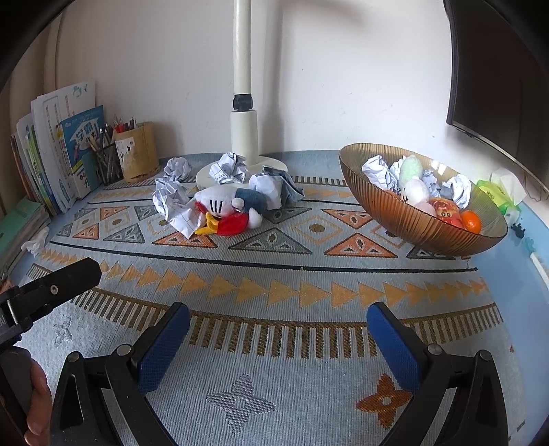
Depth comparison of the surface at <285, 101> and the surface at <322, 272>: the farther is the surface at <285, 101>.
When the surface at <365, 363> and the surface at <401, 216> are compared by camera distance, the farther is the surface at <401, 216>.
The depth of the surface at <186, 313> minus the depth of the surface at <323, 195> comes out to -21.0 centimeters.
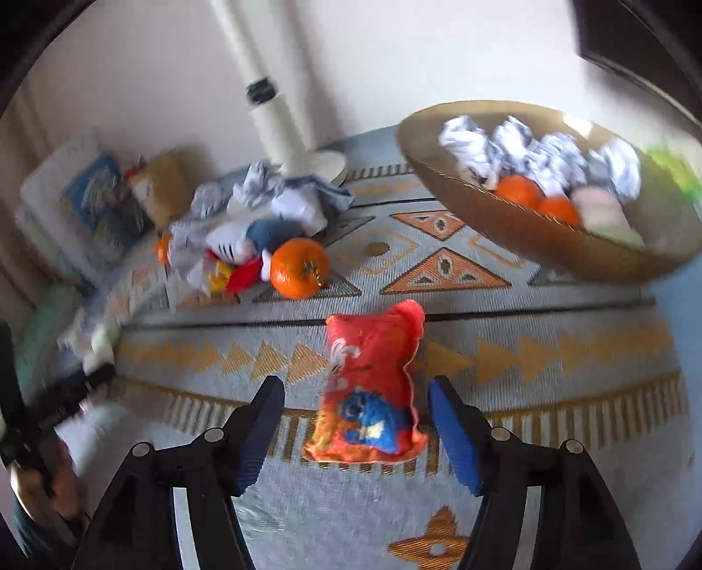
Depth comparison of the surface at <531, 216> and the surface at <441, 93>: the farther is the surface at <441, 93>.
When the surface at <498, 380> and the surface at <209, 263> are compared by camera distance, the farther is the surface at <209, 263>.
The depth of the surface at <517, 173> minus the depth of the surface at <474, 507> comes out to 8.1 centimeters.
